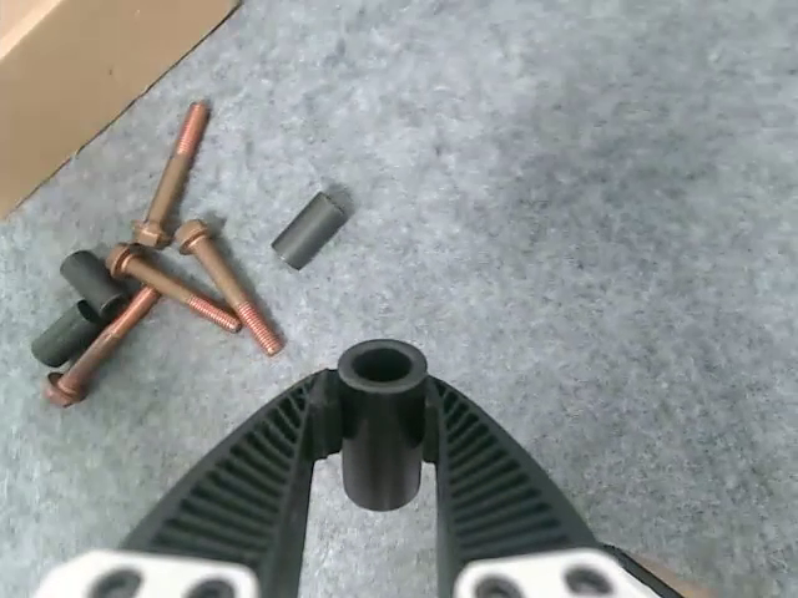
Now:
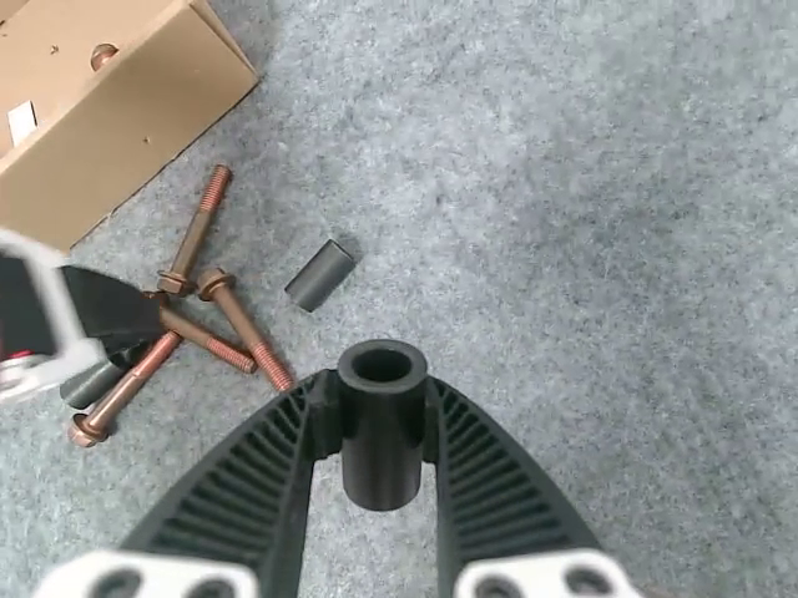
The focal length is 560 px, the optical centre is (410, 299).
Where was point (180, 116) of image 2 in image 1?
[149, 45]
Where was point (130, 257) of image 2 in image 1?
[100, 203]
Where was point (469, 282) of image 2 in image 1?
[469, 241]
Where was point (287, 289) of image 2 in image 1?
[273, 245]
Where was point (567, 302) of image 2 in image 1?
[572, 265]
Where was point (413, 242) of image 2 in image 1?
[409, 196]
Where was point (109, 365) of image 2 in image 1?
[82, 321]
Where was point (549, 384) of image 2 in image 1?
[548, 351]
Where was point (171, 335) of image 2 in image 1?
[148, 291]
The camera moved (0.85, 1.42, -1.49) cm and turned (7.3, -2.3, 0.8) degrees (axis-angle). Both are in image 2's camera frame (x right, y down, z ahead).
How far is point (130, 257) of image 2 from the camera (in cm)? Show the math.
In image 1: (100, 203)
Lens distortion: small
With the camera's turn undone = (100, 203) rotated by (-7.3, 2.3, -0.8) degrees = (132, 281)
Shift in y = 281 − 257 = 24 px
Pixels from centre = 281 − 299 = -18 px
Depth = (focal length × move down − pixels from centre × move ahead) / shift = (560 × 1.42 − (-18) × (-1.49)) / 24 = (795.2 − 26.82) / 24 = 768.38 / 24 = 32.0 cm
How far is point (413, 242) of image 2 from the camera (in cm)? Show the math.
In image 1: (409, 196)
Lens distortion: small
With the camera's turn undone = (409, 196) rotated by (-7.3, 2.3, -0.8) degrees = (430, 268)
Shift in y = 268 − 242 = 26 px
Pixels from centre = 268 − 299 = -31 px
Depth = (focal length × move down − pixels from centre × move ahead) / shift = (560 × 1.42 − (-31) × (-1.49)) / 26 = (795.2 − 46.19) / 26 = 749.01 / 26 = 28.8 cm
